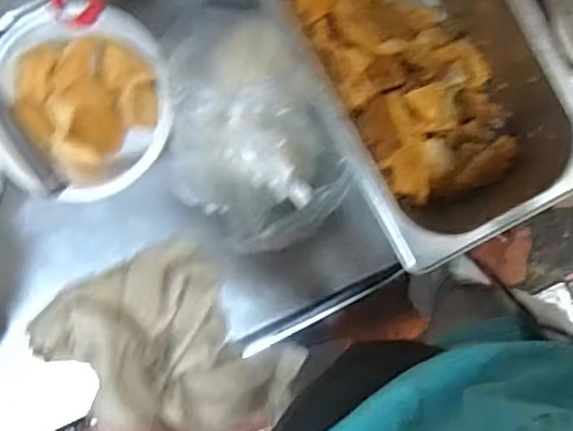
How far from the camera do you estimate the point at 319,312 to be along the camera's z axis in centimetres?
65.7

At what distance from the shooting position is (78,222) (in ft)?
2.222

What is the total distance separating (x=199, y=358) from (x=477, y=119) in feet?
1.107

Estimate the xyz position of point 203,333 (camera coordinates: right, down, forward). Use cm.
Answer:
(-5.7, 8.2, 46.9)

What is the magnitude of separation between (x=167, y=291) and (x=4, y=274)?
1.048 feet

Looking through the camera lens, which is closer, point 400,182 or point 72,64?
point 400,182

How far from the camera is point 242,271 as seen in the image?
0.647m

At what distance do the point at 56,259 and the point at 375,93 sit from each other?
37.4cm

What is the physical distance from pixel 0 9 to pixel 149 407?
12.82 inches

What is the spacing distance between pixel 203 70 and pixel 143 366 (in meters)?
0.251

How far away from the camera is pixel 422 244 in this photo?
1.599 feet

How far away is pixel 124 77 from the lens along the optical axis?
639 millimetres

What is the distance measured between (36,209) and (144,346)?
0.254 metres

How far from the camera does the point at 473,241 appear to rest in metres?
0.483

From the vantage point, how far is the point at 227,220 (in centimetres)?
64.0

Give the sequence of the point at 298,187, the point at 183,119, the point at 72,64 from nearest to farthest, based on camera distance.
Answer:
the point at 298,187, the point at 183,119, the point at 72,64

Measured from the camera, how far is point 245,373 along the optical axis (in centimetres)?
49.3

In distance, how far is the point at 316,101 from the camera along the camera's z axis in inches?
19.44

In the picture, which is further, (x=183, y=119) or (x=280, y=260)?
(x=280, y=260)

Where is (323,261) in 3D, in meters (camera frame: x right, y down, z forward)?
(0.039, 0.045, 0.653)

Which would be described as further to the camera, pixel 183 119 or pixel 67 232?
pixel 67 232

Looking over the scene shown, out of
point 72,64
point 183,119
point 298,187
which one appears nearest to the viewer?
point 298,187

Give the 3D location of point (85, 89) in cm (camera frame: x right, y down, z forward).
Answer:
(-18.9, -12.1, 63.9)
